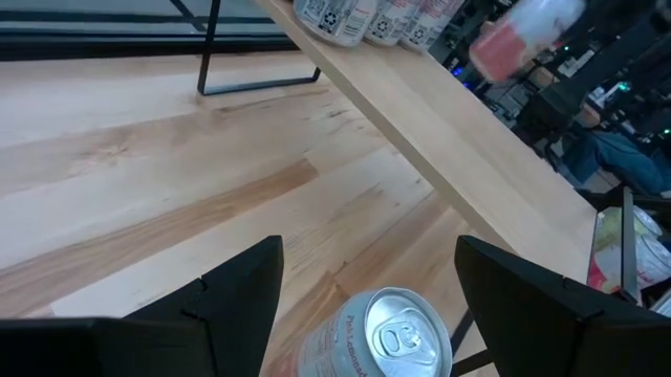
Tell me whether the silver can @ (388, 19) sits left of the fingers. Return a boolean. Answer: false
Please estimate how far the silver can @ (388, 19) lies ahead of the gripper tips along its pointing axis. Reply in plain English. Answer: Close to 240 millimetres.
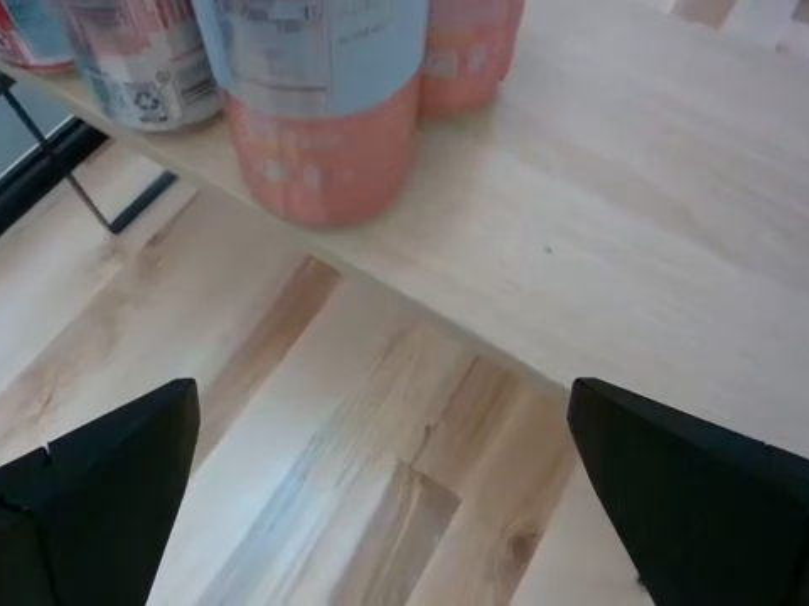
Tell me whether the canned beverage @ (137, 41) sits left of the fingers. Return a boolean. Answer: true
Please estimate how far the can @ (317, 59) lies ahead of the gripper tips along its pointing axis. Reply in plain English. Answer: Close to 52 millimetres.
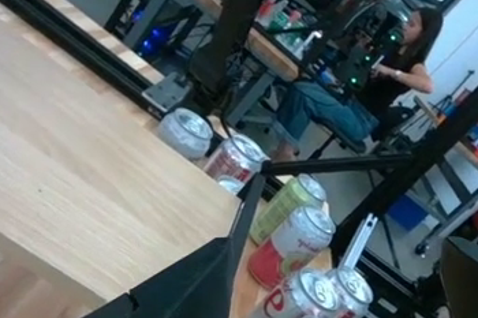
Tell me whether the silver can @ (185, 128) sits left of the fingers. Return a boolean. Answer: true
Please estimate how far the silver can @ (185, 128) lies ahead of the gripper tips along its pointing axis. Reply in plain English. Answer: Close to 368 millimetres.
